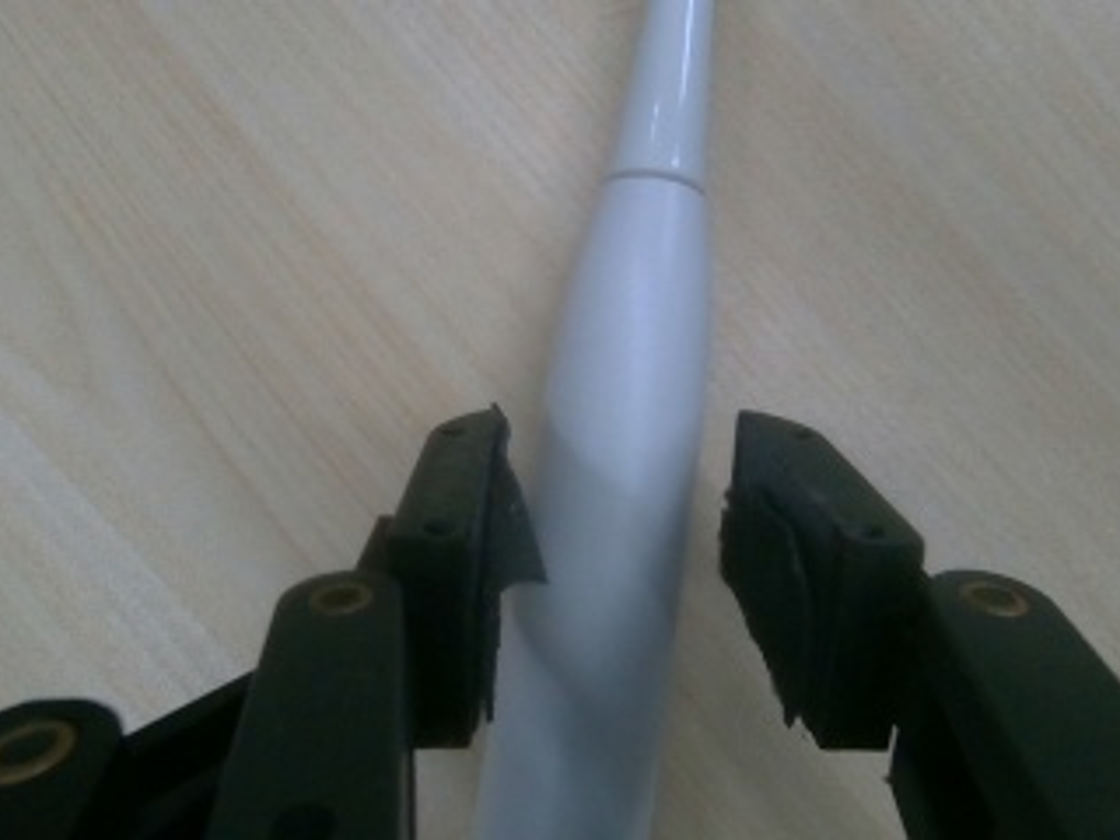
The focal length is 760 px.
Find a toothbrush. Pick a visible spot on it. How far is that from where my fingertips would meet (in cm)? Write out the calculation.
Where the fingertips would meet: at (608, 464), depth ≈ 11.2 cm
Toothbrush: at (589, 624), depth ≈ 9.2 cm
Ahead = object depth - fingertip depth = 9.2 - 11.2 = -2.0 cm
Right of the fingertips ≈ -0.4 cm
Down from the fingertips ≈ 1.8 cm
Straight-line distance = √(ahead² + right² + down²) = √((-2.0)² + (-0.4)² + 1.8²) = 2.7 cm
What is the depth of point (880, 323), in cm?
13.3
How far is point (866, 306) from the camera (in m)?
0.133
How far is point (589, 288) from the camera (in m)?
0.108
